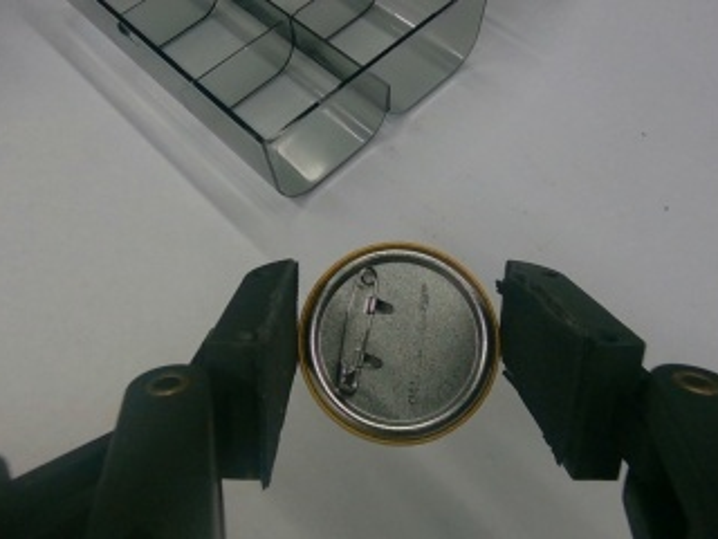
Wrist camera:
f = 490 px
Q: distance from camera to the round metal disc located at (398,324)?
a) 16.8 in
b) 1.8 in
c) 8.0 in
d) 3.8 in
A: d
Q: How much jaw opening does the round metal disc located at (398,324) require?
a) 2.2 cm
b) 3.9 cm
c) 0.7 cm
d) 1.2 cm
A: b
